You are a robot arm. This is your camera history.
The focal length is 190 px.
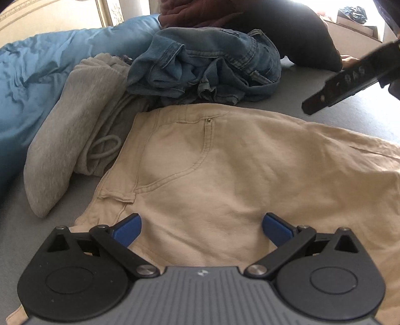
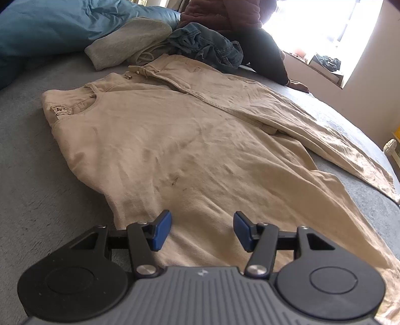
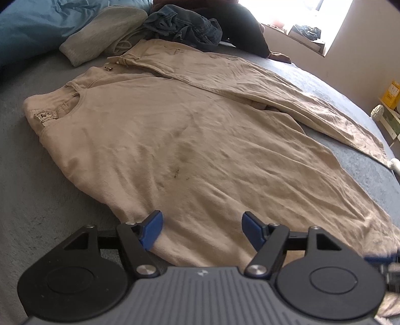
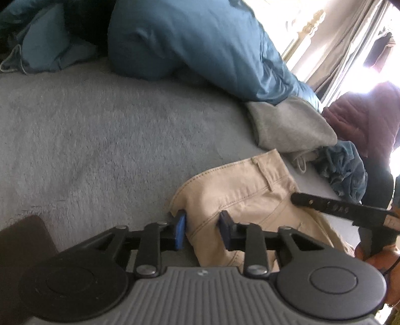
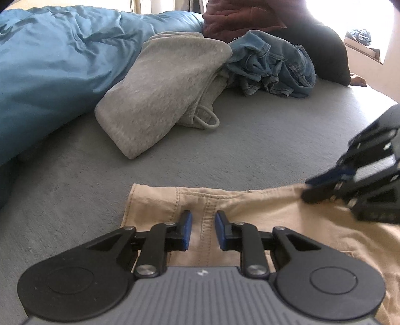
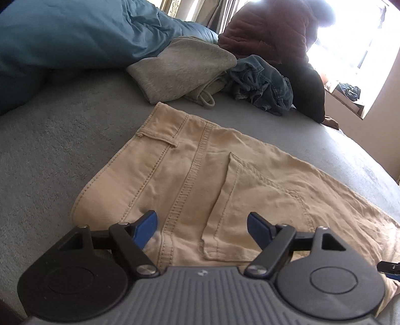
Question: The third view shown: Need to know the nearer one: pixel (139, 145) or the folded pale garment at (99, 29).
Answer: Pixel (139, 145).

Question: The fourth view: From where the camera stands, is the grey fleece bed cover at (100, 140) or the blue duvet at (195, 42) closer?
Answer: The grey fleece bed cover.

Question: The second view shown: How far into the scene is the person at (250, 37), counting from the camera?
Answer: ~23.1 inches.

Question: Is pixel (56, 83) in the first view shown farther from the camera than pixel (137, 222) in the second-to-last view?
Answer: Yes.

